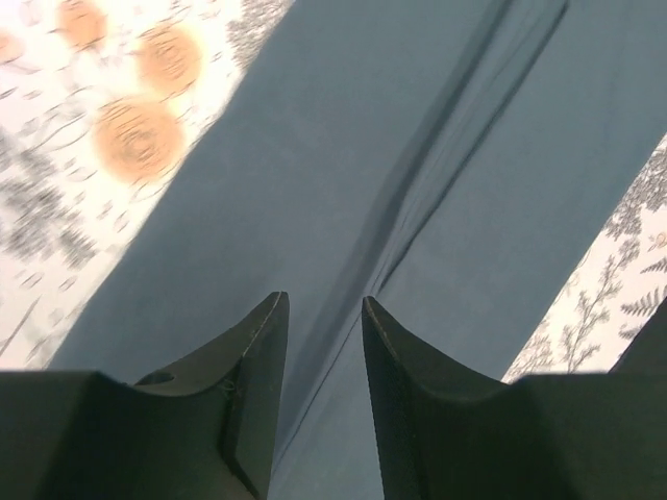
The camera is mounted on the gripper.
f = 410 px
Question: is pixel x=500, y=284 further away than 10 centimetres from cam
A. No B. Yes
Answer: B

